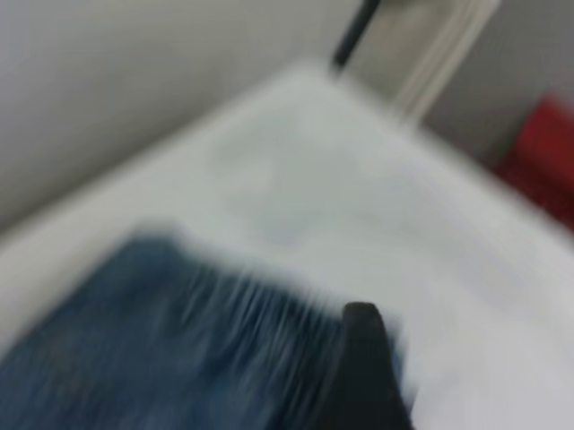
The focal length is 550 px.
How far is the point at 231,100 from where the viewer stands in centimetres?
68.8

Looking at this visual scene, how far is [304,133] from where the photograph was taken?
500 mm

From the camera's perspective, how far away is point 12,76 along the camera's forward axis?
377 millimetres

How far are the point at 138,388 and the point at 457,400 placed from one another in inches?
8.71

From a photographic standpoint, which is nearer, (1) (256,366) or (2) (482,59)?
(1) (256,366)

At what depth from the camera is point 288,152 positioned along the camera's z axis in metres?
0.478

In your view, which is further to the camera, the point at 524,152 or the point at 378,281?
the point at 524,152

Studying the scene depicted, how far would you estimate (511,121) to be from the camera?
1.352m

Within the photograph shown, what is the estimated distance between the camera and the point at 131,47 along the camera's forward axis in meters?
0.462

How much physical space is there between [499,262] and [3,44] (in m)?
0.419

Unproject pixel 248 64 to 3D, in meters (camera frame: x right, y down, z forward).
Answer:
(-0.053, -0.190, 0.663)

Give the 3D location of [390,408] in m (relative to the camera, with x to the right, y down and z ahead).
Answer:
(0.015, 0.029, 0.084)

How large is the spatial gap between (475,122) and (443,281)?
102.3 cm

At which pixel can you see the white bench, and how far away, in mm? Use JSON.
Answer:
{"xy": [360, 206], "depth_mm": 470}

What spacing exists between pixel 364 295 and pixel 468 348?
0.089 metres

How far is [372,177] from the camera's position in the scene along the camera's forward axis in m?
0.497

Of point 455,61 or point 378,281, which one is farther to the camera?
point 455,61

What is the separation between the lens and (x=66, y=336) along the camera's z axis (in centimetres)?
30.9
